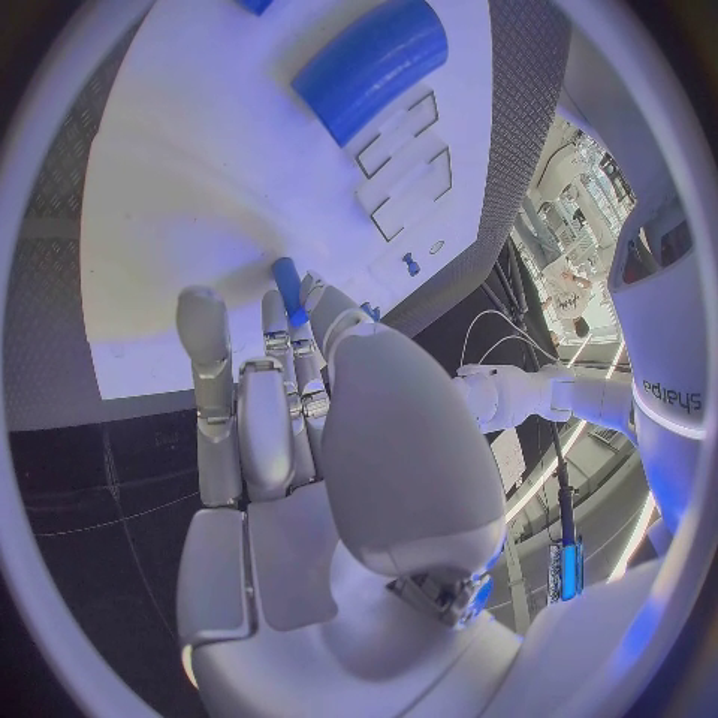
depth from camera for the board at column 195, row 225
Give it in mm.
82
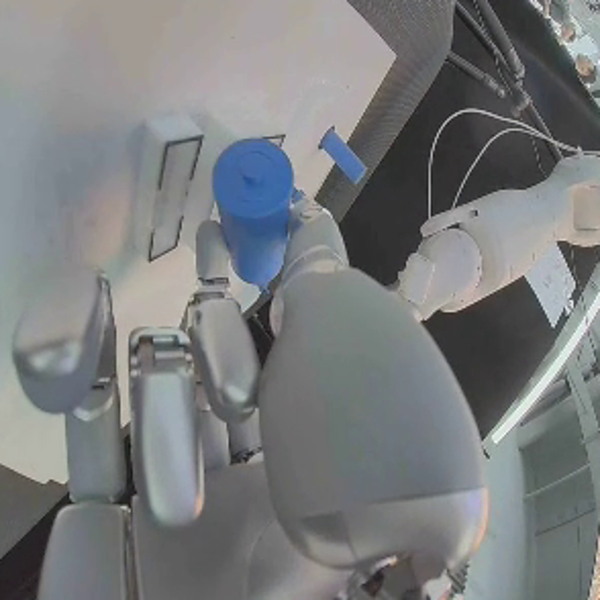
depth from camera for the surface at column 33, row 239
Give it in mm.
66
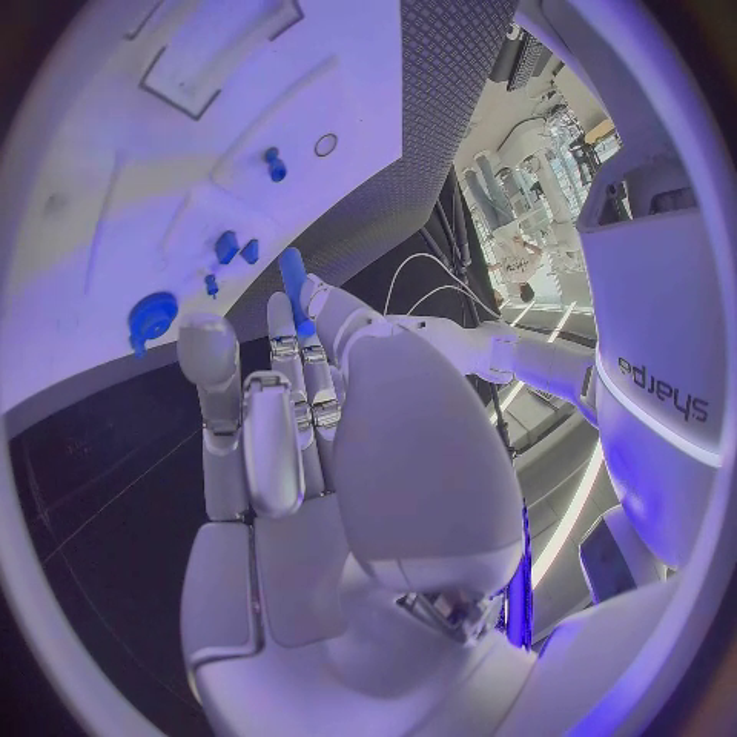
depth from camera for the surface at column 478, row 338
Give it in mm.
416
